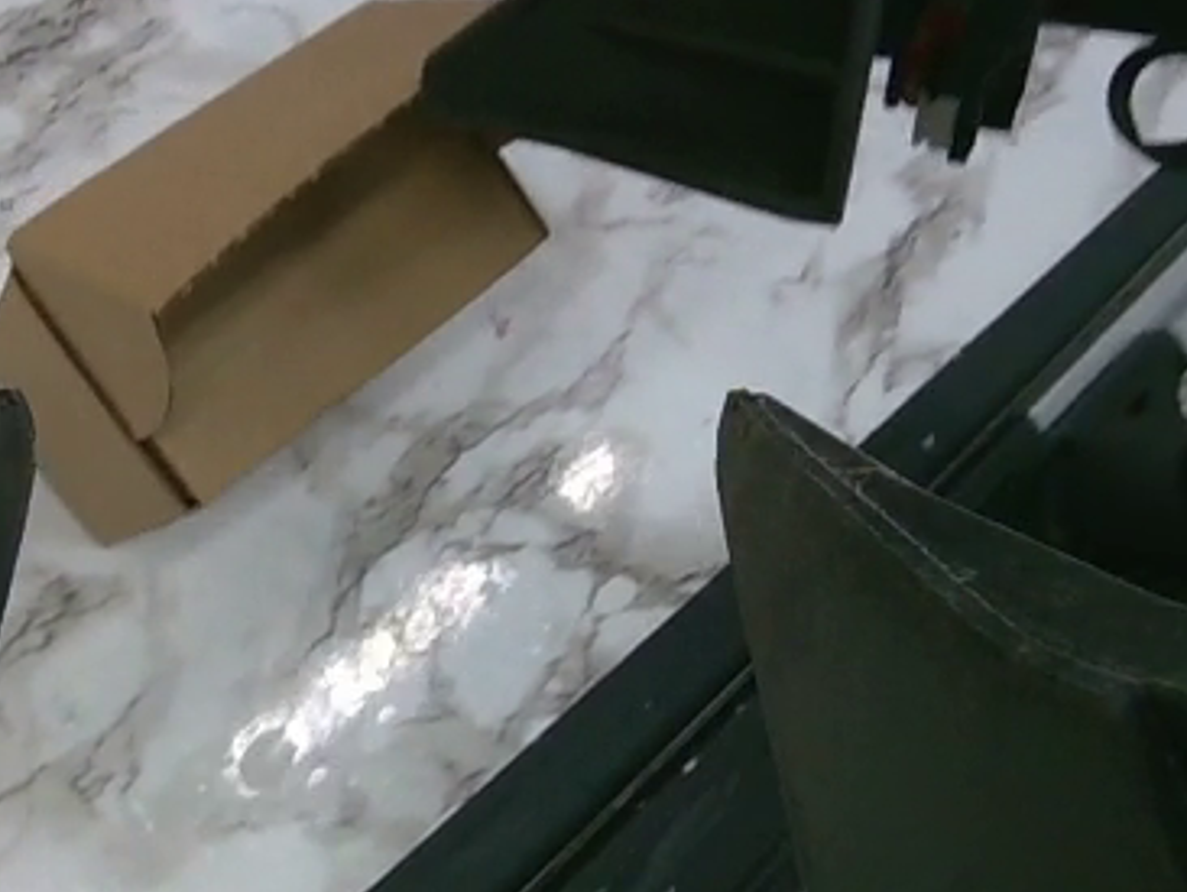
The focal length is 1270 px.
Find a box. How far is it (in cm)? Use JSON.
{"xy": [267, 199], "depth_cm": 22.9}
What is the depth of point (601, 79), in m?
0.220
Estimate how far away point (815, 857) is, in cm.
11.6
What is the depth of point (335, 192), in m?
0.280
